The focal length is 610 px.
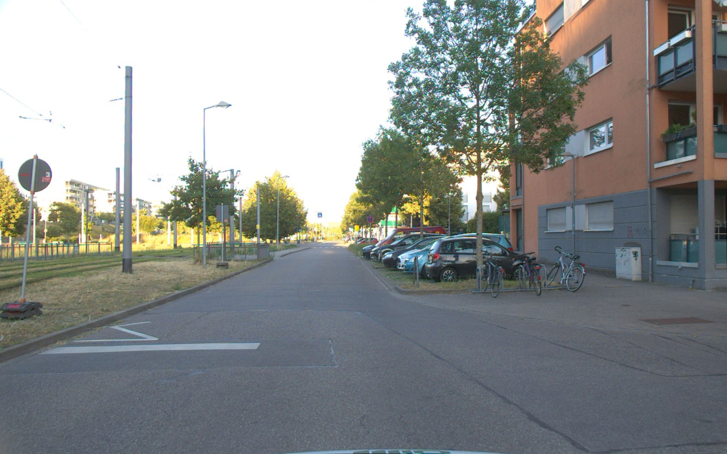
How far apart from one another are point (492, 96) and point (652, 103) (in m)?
6.04

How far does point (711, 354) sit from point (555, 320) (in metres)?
3.75

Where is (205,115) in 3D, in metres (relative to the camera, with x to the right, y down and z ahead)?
(-7.60, -4.75, 28.36)

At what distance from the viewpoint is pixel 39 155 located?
36.6 ft

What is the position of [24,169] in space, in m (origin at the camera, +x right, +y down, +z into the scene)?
(-6.28, -0.94, 11.12)

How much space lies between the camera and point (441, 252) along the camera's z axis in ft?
66.5

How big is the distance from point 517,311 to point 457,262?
6.84 meters

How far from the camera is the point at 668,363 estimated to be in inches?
309

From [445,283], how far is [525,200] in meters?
14.5

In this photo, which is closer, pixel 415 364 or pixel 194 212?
pixel 415 364

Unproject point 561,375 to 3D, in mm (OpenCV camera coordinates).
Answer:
(2201, 1668, 7016)

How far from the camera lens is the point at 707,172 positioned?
1621 cm

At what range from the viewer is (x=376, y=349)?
8711 millimetres

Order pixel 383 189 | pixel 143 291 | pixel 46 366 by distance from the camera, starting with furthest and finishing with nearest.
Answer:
pixel 383 189 > pixel 143 291 > pixel 46 366

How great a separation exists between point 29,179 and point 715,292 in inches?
624

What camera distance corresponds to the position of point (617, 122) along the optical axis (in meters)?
21.4

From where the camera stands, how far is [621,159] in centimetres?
2102

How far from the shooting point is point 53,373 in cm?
711

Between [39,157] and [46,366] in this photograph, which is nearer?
[46,366]

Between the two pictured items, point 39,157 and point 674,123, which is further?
point 674,123

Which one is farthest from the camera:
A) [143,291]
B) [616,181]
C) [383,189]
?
[383,189]

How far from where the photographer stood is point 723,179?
16264mm

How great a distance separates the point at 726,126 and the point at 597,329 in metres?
9.02
